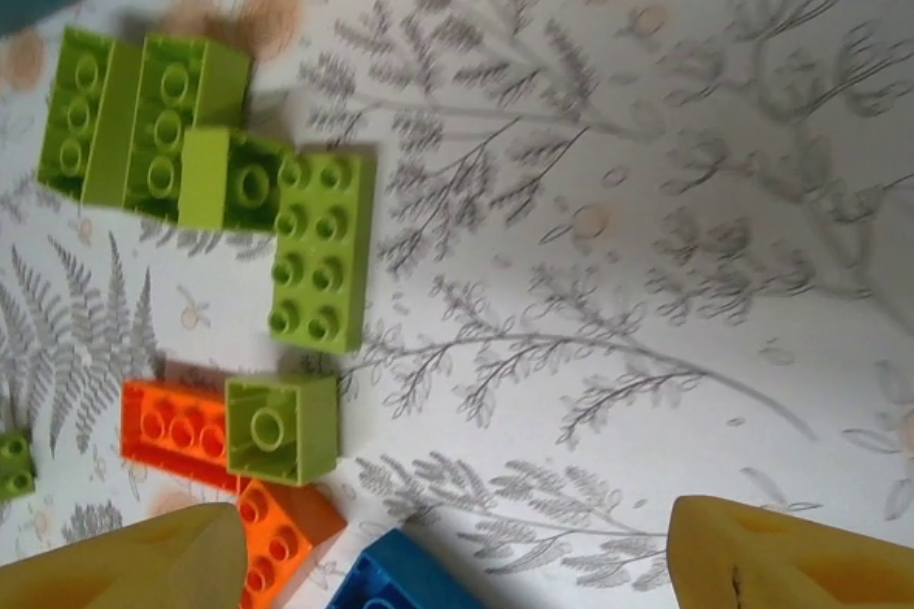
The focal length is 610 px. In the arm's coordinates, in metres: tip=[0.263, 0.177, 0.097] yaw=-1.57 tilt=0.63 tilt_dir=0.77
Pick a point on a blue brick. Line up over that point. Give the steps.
Blue brick: at (422, 608)
Going straight down, the gripper lands at: (592, 422)
Offset right in the image ≈ -0.043 m
Offset up in the image ≈ -0.052 m
Image right, in the arm's axes = (cos(yaw), sin(yaw)) = (cos(-1.57), sin(-1.57)) = (0.001, -1.000)
Image up, in the arm's axes = (-sin(yaw), cos(yaw)) = (1.000, 0.001)
Move = offset right · image right + offset up · image up = -0.043 · (0.001, -1.000) + (-0.052) · (1.000, 0.001) = (-0.052, 0.043) m
New position = tip + move = (0.263, 0.177) + (-0.052, 0.043) = (0.211, 0.220) m
Distance to move = √((-0.052)² + 0.043²) = 0.067 m
Lined up to begin with (within 0.02 m)? 0.067 ≥ 0.02, so no
